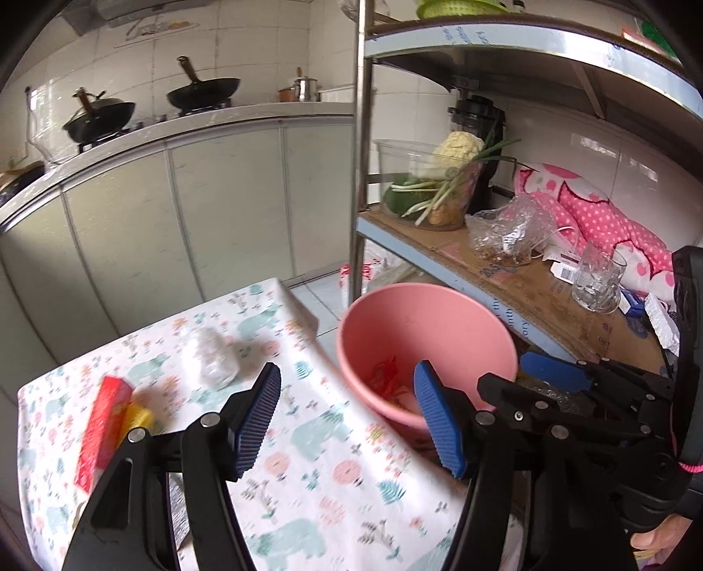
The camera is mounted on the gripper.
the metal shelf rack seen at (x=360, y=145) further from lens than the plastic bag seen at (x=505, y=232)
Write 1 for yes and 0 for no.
1
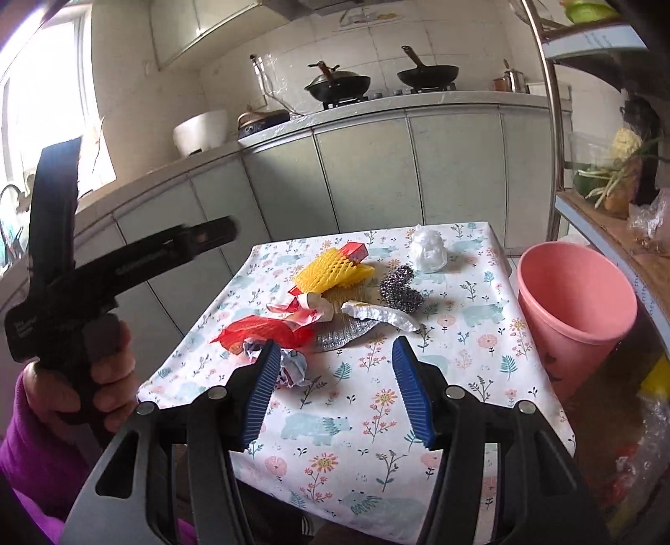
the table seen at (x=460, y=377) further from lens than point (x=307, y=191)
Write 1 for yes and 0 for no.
0
